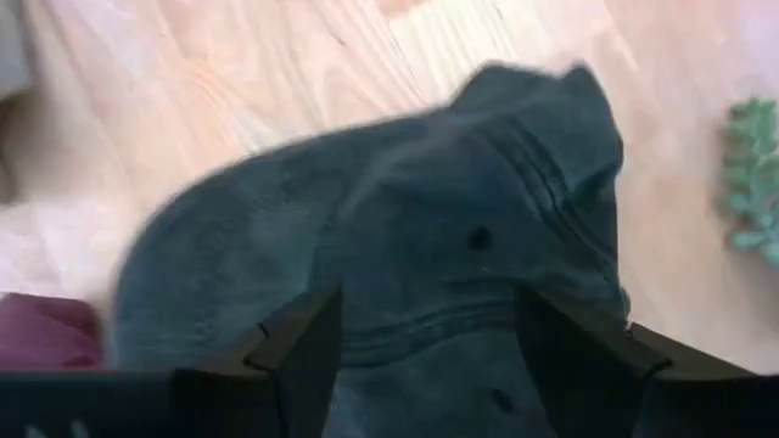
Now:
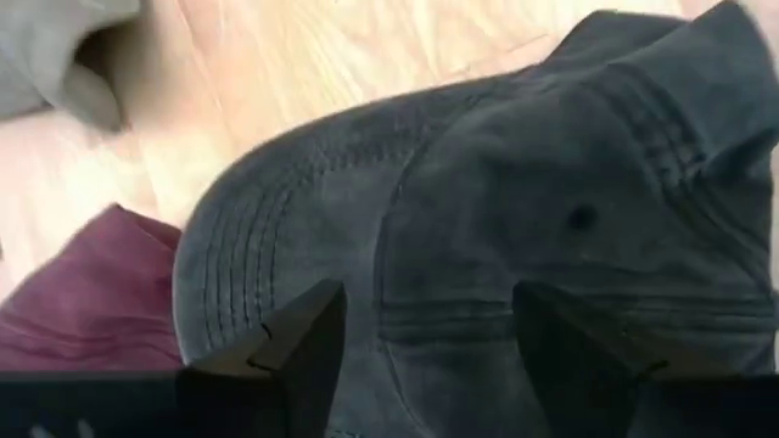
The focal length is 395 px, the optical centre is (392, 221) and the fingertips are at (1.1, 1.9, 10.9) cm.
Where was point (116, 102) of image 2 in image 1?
[6, 175]
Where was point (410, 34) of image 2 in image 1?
[309, 105]
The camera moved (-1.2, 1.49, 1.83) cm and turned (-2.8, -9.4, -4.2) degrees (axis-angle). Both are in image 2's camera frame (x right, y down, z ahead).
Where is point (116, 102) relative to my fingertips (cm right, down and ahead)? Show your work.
In image 1: (6, 175)
Lens distortion: small
Without the rotation = (6, 175) rotated by (2.8, 9.4, 4.2) degrees = (118, 140)
Shift in y = 140 - 102 = 38 px
Pixels from centre = 140 - 221 = -81 px
Depth = (focal length * move down - pixels from centre * move ahead) / shift = (395 * 1.49 - (-81) * 1.83) / 38 = (588.55 - (-148.23)) / 38 = 736.78 / 38 = 19.4 cm
Right of the camera ~ -13.7 cm
Down from the camera ~ -5.9 cm
From the fingertips = (right, down, depth) - fingertips = (-13.7, -5.9, 19.4) - (1.1, 1.9, 10.9) = (-14.8, -7.8, 8.5) cm
Between the fingers? no
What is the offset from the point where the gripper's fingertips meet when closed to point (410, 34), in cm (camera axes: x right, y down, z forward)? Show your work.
In image 1: (309, 105)
Lens distortion: small
Without the rotation = (309, 105) rotated by (2.8, 9.4, 4.2) degrees = (383, 83)
Shift in y = 83 - 34 = 49 px
Pixels from centre = 83 - 221 = -138 px
Depth = (focal length * move down - pixels from centre * move ahead) / shift = (395 * 1.49 - (-138) * 1.83) / 49 = (588.55 - (-252.54)) / 49 = 841.09 / 49 = 17.2 cm
Right of the camera = (x - centre x) * depth / focal length = (410 - 392) * 17.2 / 395 = 0.8 cm
Down from the camera = (y - centre y) * depth / focal length = (34 - 221) * 17.2 / 395 = -8.1 cm
From the fingertips = (right, down, depth) - fingertips = (0.8, -8.1, 17.2) - (1.1, 1.9, 10.9) = (-0.3, -10.0, 6.3) cm
Between the fingers? no
